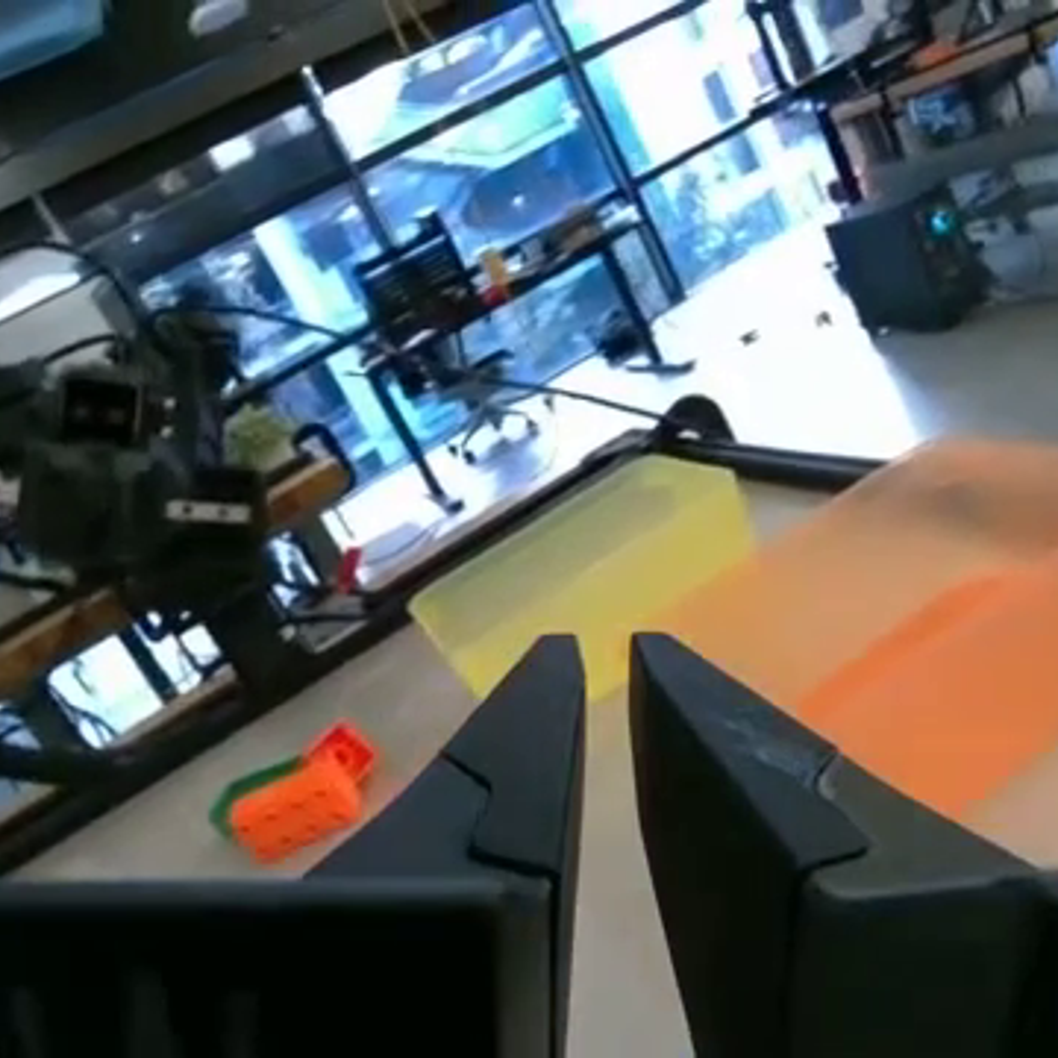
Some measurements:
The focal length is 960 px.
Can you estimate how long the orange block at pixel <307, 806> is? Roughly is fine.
72 millimetres

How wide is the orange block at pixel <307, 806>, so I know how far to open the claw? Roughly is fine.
38 millimetres

